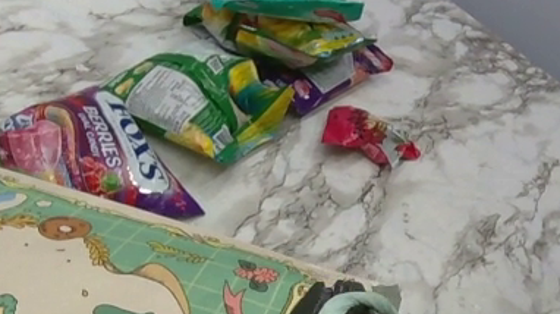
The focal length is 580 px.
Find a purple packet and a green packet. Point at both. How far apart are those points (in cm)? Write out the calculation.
Purple packet: pixel (81, 141), depth ≈ 39.5 cm
Green packet: pixel (207, 101), depth ≈ 47.4 cm
Gap in the image plane ≈ 7.9 cm
Depth gap = 47.4 − 39.5 = 7.9 cm
Straight-line distance = √(gap in the image plane² + depth gap²) = √(7.9² + 7.9²) = 11.2 cm
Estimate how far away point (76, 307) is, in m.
0.215
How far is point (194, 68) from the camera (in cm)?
48.0
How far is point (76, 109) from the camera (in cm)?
40.5
